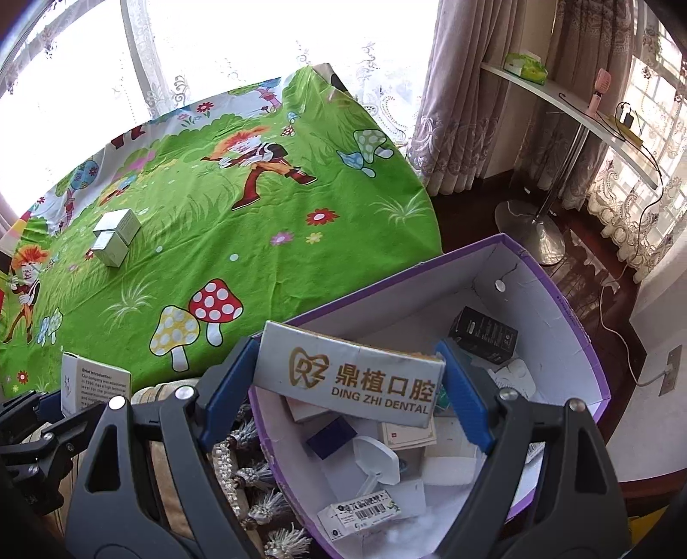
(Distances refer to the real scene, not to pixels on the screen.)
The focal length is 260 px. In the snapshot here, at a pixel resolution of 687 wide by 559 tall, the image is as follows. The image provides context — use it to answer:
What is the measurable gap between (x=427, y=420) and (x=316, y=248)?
8.06 inches

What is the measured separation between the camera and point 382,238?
0.271 m

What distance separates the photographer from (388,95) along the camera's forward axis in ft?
2.807

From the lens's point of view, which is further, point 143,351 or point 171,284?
point 171,284

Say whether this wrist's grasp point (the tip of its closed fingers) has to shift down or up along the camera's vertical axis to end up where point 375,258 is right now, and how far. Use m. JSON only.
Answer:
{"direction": "up", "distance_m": 0.045}

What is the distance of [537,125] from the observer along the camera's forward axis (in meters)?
0.994

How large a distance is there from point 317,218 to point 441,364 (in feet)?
0.755

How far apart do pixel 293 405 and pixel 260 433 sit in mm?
83

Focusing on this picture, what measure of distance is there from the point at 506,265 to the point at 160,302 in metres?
0.403

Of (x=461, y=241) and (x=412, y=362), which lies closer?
(x=412, y=362)

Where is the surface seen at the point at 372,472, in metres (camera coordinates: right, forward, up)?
(0.024, 0.208, -0.208)

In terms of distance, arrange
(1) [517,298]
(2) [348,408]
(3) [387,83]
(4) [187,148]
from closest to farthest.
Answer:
(2) [348,408], (1) [517,298], (4) [187,148], (3) [387,83]

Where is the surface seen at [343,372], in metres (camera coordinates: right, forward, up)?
(-0.002, 0.098, -0.041)

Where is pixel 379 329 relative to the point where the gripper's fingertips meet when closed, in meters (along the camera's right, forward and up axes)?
(0.037, 0.186, -0.039)

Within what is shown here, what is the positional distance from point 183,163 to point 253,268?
33.2cm

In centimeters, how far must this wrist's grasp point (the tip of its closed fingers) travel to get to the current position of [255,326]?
12.3

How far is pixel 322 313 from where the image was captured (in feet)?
0.735

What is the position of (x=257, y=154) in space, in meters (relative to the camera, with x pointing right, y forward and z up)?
(-0.149, 0.389, 0.185)

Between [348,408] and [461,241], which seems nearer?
[348,408]

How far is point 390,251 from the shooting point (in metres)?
0.263

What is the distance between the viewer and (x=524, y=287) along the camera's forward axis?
263 mm

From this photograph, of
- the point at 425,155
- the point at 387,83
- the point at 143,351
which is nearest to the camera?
the point at 143,351

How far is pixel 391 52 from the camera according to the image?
633 millimetres

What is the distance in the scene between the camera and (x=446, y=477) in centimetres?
19.6

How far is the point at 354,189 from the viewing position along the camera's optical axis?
306 mm

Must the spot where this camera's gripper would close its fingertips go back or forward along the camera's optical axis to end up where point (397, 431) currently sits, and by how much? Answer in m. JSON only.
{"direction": "forward", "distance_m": 0.081}

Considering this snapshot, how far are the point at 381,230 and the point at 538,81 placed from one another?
0.859m
